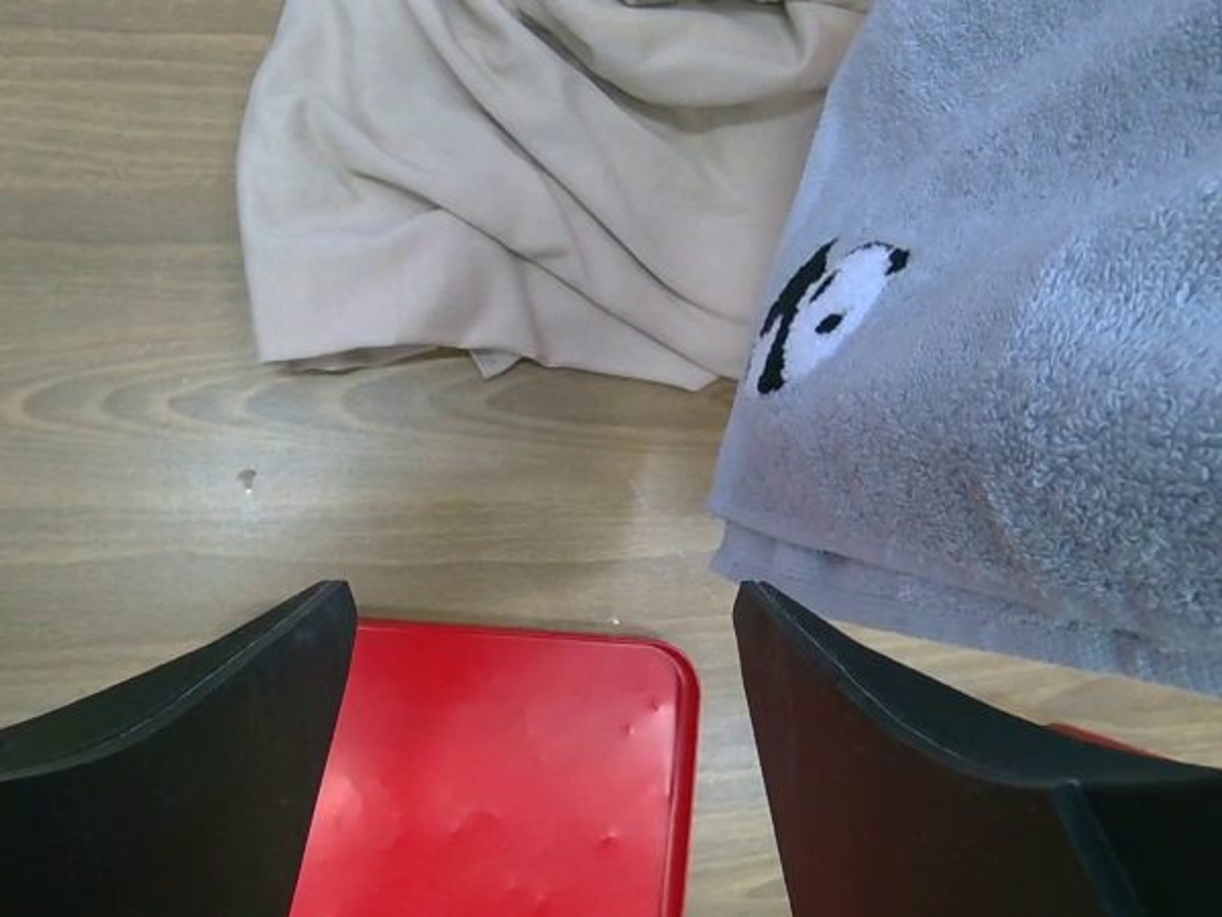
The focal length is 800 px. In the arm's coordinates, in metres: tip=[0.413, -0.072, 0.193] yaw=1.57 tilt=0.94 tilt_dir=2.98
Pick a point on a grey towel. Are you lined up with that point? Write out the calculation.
Grey towel: pixel (970, 457)
Going straight down, the gripper lands at: (468, 567)
Gap right in the picture ≈ 0.057 m
Gap up in the picture ≈ 0.023 m
Picture right, in the arm's axes = (cos(yaw), sin(yaw)) = (cos(1.57), sin(1.57)) = (0.001, 1.000)
Picture up, in the arm's axes = (-sin(yaw), cos(yaw)) = (-1.000, 0.001)
Move = gap right × picture right + gap up × picture up = 0.057 × (0.001, 1.000) + 0.023 × (-1.000, 0.001) = (-0.023, 0.057) m
Goal = tip + move = (0.413, -0.072) + (-0.023, 0.057) = (0.390, -0.015) m
Distance to move = √((-0.023)² + 0.057²) = 0.061 m
Lined up (within 0.02 m)? 0.061 ≥ 0.02, so no
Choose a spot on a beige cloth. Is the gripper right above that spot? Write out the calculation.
Beige cloth: pixel (550, 182)
Going straight down, the gripper lands at: (468, 567)
Gap right in the picture ≈ 0.028 m
Gap up in the picture ≈ 0.147 m
Picture right, in the arm's axes = (cos(yaw), sin(yaw)) = (cos(1.57), sin(1.57)) = (0.001, 1.000)
Picture up, in the arm's axes = (-sin(yaw), cos(yaw)) = (-1.000, 0.001)
Move = gap right × picture right + gap up × picture up = 0.028 × (0.001, 1.000) + 0.147 × (-1.000, 0.001) = (-0.147, 0.028) m
Goal = tip + move = (0.413, -0.072) + (-0.147, 0.028) = (0.266, -0.044) m
Distance to move = √((-0.147)² + 0.028²) = 0.150 m
Lined up (within 0.02 m)? 0.150 ≥ 0.02, so no
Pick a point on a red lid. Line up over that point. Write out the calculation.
Red lid: pixel (504, 805)
Going straight down, the gripper lands at: (468, 567)
Gap right in the picture ≈ 0.014 m
Gap up in the picture ≈ -0.096 m
Picture right, in the arm's axes = (cos(yaw), sin(yaw)) = (cos(1.57), sin(1.57)) = (0.001, 1.000)
Picture up, in the arm's axes = (-sin(yaw), cos(yaw)) = (-1.000, 0.001)
Move = gap right × picture right + gap up × picture up = 0.014 × (0.001, 1.000) + (-0.096) × (-1.000, 0.001) = (0.096, 0.014) m
Goal = tip + move = (0.413, -0.072) + (0.096, 0.014) = (0.509, -0.058) m
Distance to move = √(0.096² + 0.014²) = 0.097 m
Already lined up (within 0.02 m)? 0.097 ≥ 0.02, so no
